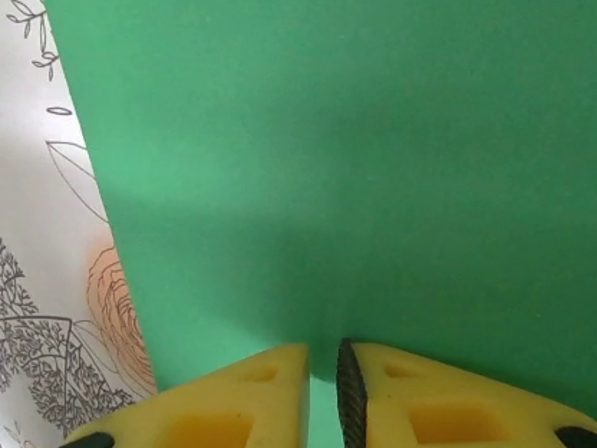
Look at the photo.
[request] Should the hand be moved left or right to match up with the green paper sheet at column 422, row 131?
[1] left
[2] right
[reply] 2
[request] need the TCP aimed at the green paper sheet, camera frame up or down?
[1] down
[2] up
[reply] 2
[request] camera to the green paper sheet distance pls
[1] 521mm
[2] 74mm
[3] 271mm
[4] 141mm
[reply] 2
